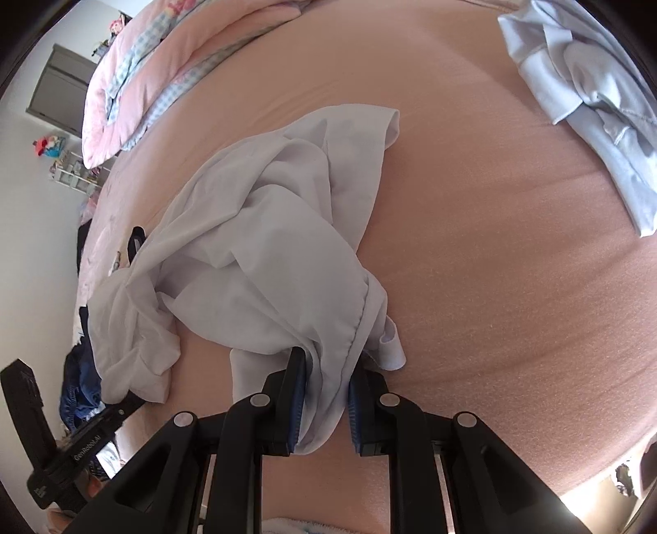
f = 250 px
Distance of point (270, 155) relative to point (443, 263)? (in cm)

That's roughly 10.6 centimeters.

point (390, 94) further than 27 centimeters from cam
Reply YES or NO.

NO

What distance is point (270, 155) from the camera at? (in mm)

It's 126 millimeters away.

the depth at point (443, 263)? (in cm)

10.9 centimeters from the camera.

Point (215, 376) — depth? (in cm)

16.0 centimeters, roughly.

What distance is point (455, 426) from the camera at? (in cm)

About 6.3 centimeters from the camera.

